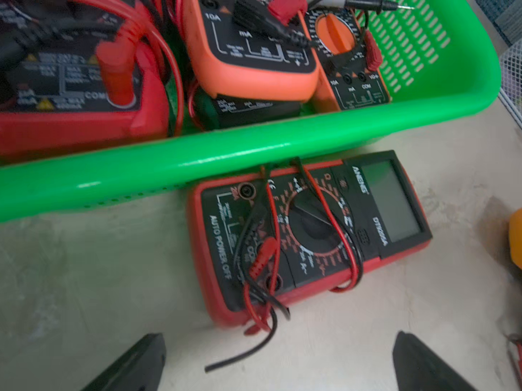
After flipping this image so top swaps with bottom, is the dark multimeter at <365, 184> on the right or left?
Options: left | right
right
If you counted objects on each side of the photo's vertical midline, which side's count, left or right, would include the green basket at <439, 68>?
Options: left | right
right
